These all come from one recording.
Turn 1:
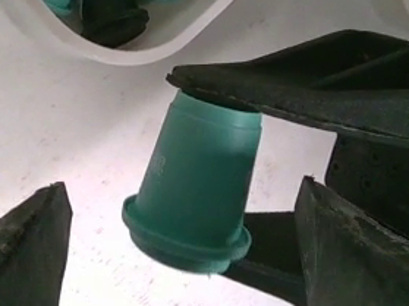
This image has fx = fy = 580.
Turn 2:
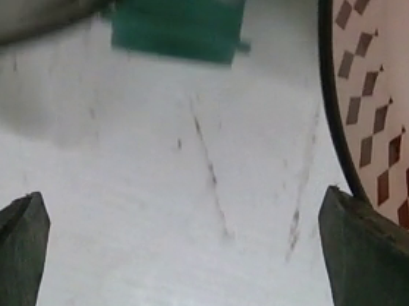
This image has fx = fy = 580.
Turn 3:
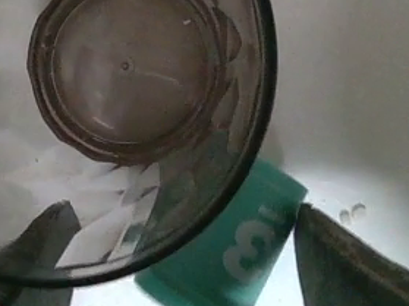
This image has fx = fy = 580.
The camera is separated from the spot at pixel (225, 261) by 5.0 inches.
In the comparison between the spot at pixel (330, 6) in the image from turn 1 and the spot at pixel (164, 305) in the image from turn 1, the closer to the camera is the spot at pixel (164, 305) in the image from turn 1.
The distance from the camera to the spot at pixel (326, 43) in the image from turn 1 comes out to 7.7 inches.
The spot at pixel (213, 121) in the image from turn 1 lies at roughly 5.9 inches from the camera.
